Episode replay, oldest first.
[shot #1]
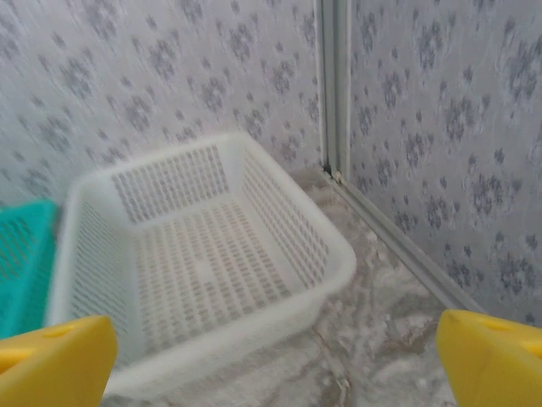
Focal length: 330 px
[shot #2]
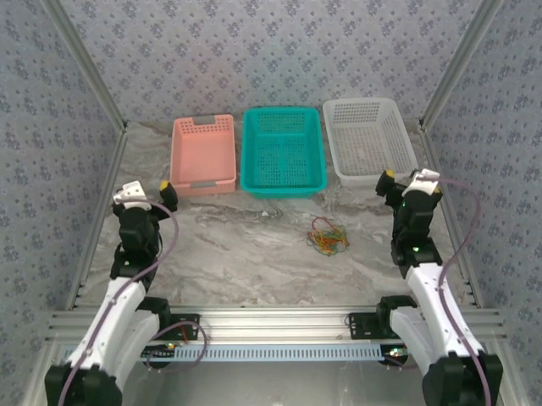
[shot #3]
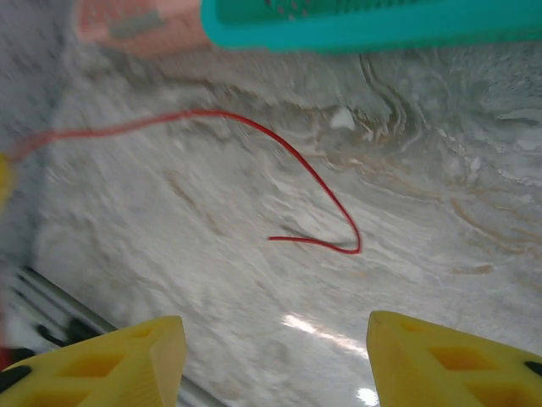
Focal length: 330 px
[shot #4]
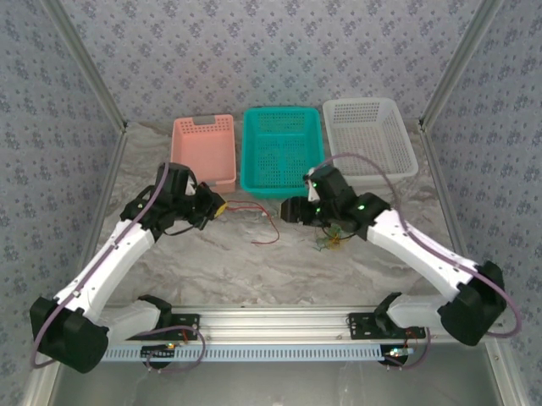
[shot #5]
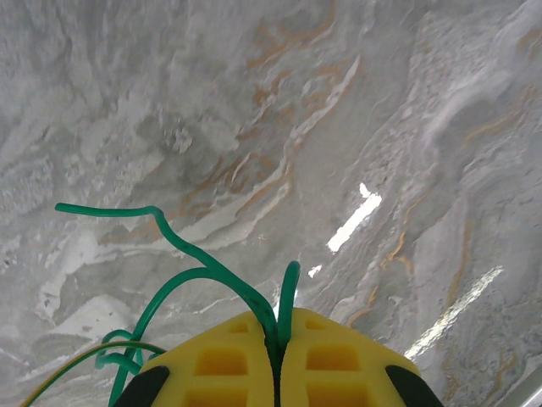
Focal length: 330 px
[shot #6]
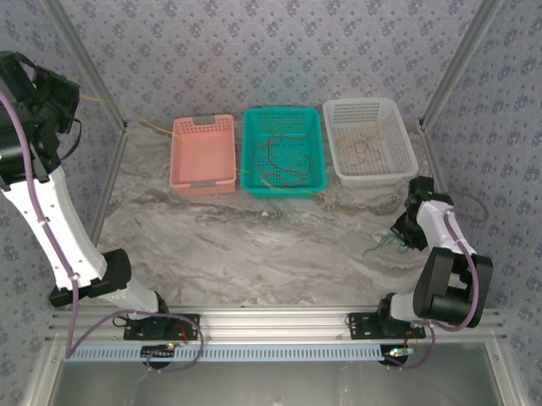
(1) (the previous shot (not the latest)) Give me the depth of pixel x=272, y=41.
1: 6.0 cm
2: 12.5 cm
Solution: 2
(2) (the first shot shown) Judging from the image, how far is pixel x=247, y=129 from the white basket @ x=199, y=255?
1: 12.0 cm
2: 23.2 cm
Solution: 2
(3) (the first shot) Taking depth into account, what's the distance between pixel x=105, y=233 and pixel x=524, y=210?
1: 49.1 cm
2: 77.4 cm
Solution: 1
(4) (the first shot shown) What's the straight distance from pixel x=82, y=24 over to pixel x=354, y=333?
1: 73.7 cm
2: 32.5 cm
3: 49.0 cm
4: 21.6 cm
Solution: 3
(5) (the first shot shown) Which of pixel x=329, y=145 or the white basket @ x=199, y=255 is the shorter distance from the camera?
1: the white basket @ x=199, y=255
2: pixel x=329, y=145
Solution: 1
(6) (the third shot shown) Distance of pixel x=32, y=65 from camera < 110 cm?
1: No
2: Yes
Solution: 2
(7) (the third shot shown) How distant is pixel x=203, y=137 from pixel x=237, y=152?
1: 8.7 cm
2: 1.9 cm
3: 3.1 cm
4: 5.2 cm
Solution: 4
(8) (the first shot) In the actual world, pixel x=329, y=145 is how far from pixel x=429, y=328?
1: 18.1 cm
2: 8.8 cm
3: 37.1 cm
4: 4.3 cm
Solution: 3
